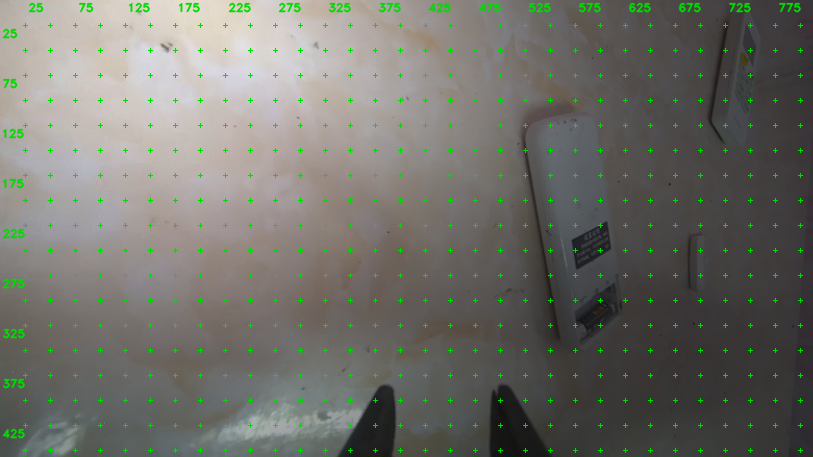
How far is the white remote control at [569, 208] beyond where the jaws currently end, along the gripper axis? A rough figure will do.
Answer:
105mm ahead.
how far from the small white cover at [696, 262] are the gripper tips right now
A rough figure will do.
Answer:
Distance is 325mm.
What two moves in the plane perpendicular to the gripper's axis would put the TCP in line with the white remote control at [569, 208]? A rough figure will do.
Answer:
It needs 74mm right and 9mm up.
